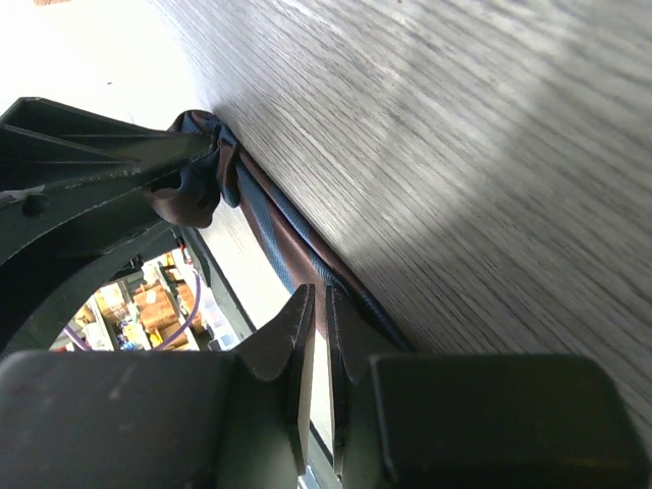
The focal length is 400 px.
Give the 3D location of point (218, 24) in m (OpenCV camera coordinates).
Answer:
(-0.042, -0.084, 0.151)

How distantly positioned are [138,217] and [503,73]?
0.558 ft

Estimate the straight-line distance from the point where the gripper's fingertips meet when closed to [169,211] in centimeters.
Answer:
8.0

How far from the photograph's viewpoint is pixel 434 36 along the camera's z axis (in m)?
0.07

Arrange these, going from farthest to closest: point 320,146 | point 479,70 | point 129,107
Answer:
point 129,107, point 320,146, point 479,70

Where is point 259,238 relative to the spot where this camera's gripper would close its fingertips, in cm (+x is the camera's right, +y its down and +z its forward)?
(-3.1, -2.1, 4.7)

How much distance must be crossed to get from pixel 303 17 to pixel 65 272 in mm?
136

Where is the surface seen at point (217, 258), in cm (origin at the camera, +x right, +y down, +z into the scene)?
(-11.3, 1.5, 41.1)

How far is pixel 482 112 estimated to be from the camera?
2.62 inches

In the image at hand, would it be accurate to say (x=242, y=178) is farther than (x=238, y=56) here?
Yes

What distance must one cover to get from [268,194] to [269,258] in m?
0.04

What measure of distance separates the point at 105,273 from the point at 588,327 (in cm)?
17.9

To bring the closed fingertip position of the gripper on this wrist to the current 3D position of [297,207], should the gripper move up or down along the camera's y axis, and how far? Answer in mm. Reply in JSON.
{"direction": "up", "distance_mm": 32}

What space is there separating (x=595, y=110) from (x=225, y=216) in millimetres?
258

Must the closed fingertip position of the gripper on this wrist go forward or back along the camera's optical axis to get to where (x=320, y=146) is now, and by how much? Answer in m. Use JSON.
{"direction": "back", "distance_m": 0.028}

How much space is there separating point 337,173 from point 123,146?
111mm

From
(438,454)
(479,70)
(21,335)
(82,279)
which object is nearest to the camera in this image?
(438,454)

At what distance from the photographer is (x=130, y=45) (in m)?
0.33

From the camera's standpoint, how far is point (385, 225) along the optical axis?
4.22 inches

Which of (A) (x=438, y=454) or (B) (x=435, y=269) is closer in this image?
(A) (x=438, y=454)

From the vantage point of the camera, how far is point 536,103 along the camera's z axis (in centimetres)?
5.8

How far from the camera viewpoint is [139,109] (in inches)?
18.25

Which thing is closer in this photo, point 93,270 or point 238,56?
point 238,56

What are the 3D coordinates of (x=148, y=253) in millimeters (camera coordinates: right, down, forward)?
(-234, 12, 518)

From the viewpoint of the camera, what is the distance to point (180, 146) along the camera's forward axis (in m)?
0.18

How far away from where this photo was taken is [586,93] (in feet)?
0.17

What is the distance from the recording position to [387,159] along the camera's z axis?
0.10 m
